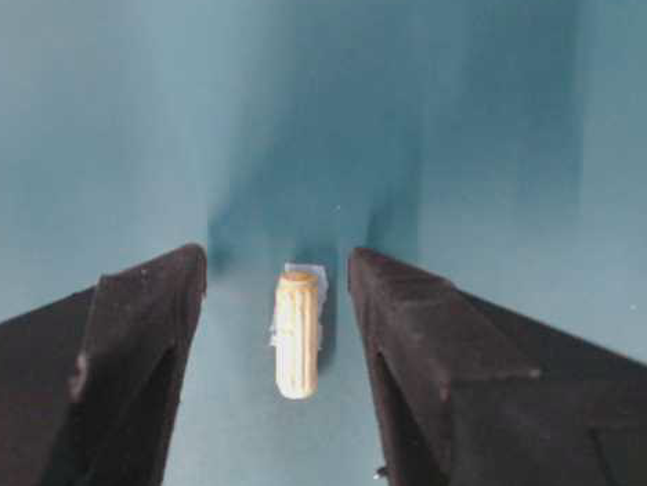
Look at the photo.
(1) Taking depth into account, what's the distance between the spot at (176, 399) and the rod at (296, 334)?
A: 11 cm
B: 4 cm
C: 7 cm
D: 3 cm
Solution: B
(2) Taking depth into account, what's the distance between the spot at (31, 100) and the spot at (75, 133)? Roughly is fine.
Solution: 1 cm
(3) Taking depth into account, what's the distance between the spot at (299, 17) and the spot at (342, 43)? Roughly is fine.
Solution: 1 cm
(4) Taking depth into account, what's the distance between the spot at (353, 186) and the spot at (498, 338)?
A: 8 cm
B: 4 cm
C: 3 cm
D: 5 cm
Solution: A
